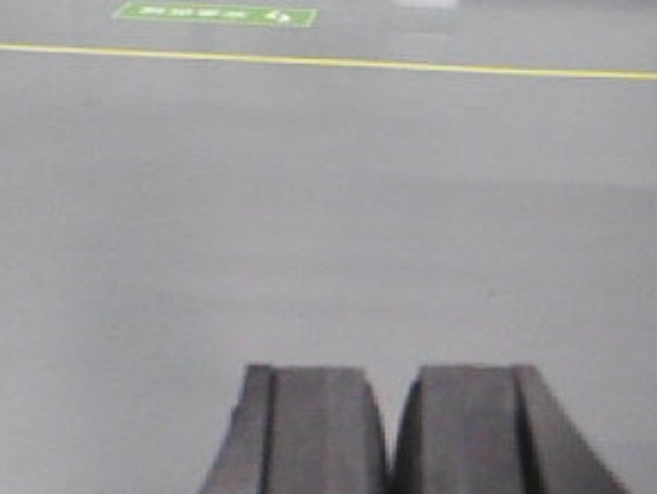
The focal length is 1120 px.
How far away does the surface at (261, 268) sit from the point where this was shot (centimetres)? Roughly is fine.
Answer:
226
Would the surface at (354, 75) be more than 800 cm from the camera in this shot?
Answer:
No.
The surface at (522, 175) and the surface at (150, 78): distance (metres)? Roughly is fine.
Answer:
1.30
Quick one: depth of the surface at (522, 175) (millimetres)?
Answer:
2718
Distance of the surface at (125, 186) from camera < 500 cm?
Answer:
Yes.
